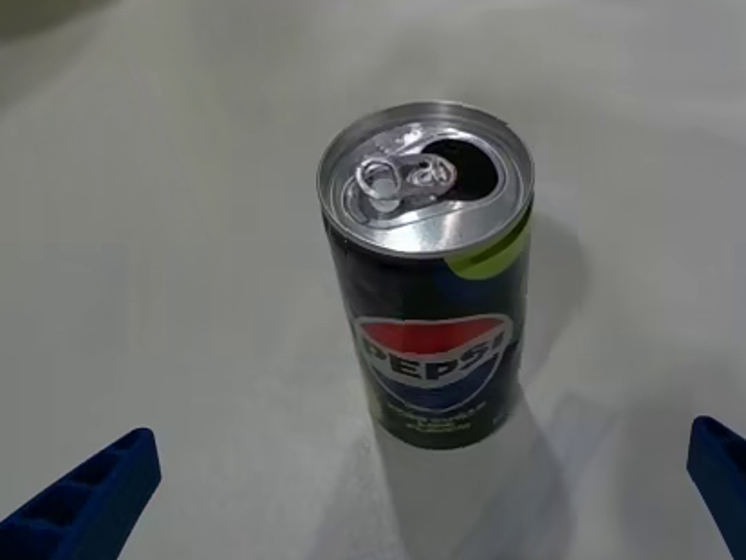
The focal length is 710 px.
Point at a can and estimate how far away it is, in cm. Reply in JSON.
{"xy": [428, 237], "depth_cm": 16.0}
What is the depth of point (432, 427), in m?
0.218
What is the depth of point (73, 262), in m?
0.295
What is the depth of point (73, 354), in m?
0.265
